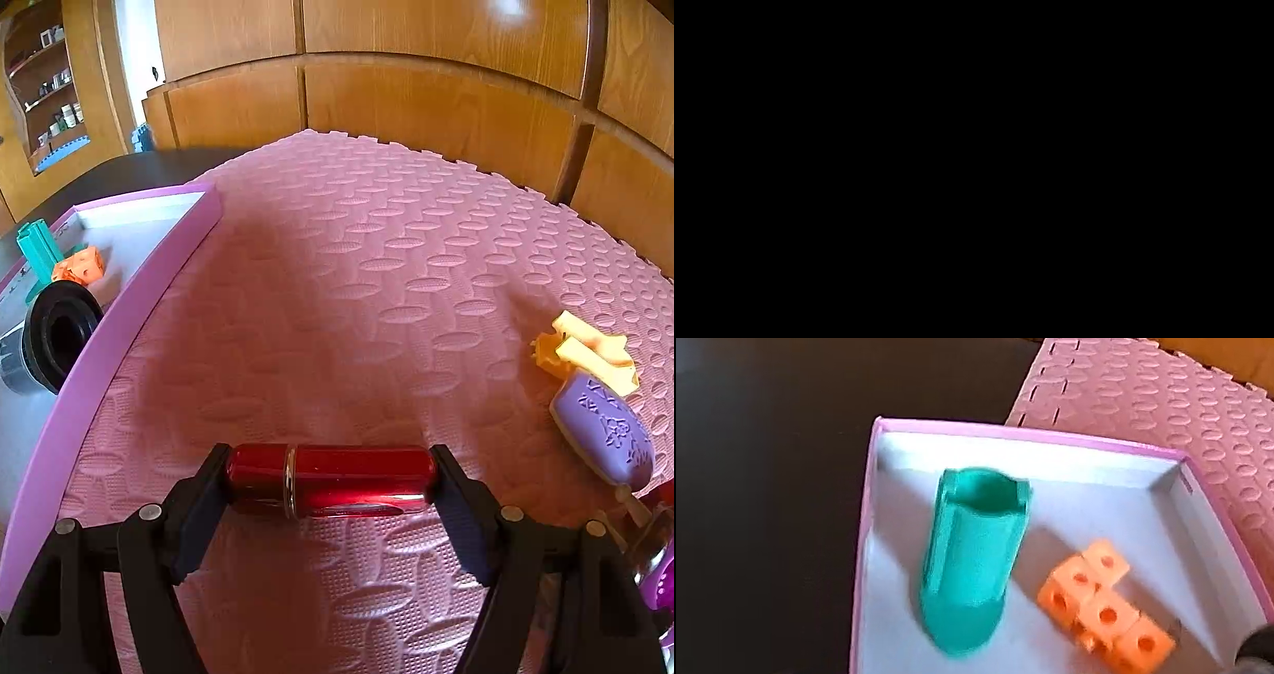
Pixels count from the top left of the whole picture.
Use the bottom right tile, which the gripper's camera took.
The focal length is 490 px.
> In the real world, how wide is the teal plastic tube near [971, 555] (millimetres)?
approx. 34 mm
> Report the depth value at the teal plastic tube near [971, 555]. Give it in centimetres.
approx. 18.0 cm
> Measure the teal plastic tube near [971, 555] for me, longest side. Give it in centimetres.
approx. 7.4 cm
